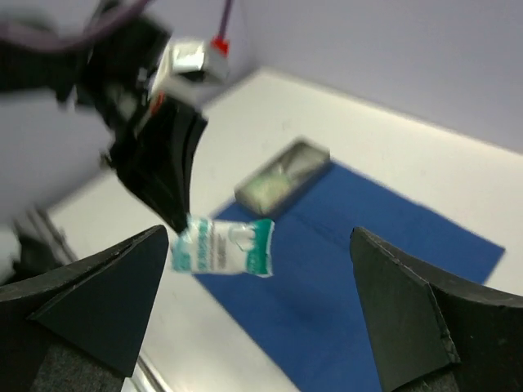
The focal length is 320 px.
sideways offset the royal-blue cloth at x=302, y=314 vs gripper
Tell me briefly. Answer: 5.6 cm to the right, roughly.
Depth to the royal-blue cloth at x=302, y=314, please. Tell me briefly. Answer: Roughly 47.0 cm.
